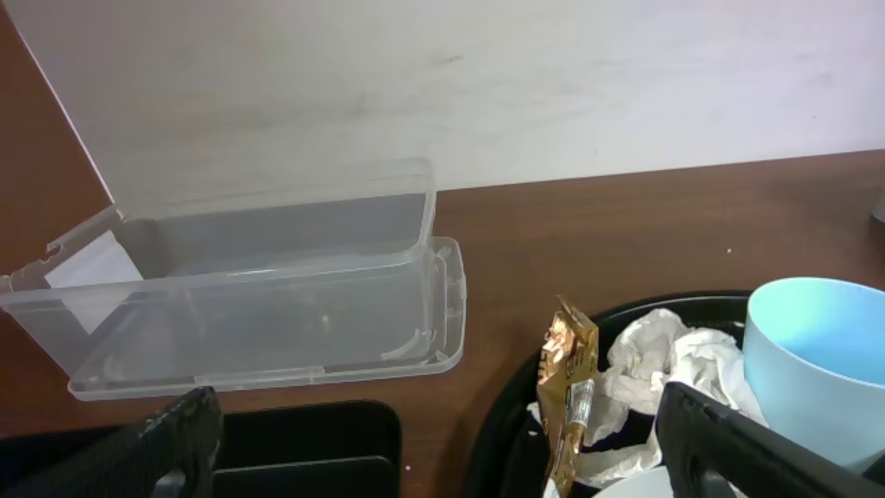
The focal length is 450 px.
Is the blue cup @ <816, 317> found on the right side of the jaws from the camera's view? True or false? True.
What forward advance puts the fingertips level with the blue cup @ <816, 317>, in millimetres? 131 mm forward.
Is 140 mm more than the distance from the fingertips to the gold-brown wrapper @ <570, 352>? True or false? False.
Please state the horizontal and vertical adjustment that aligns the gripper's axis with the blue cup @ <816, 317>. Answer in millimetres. 203 mm right, 67 mm down.
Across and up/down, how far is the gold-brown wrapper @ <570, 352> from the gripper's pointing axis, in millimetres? 79 mm right, 109 mm down.
